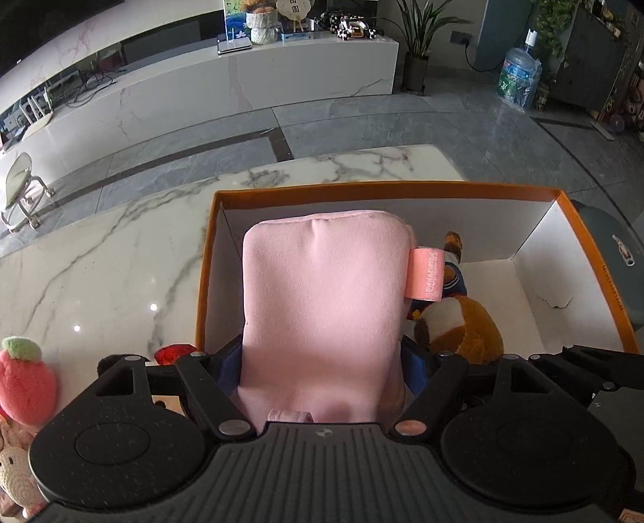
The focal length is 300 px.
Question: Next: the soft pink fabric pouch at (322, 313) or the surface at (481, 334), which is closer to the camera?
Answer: soft pink fabric pouch at (322, 313)

